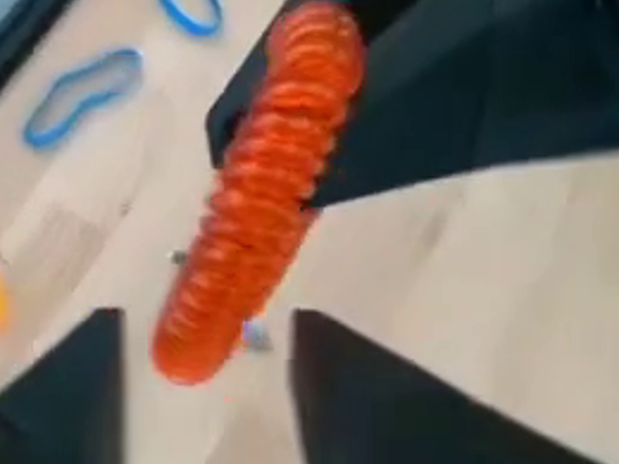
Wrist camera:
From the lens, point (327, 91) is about 10.8 centimeters away.
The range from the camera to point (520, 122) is 12.9 centimeters.
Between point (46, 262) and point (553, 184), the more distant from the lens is point (553, 184).
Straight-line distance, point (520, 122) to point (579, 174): 31.6 centimeters.
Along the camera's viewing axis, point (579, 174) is 42.8 centimeters out.
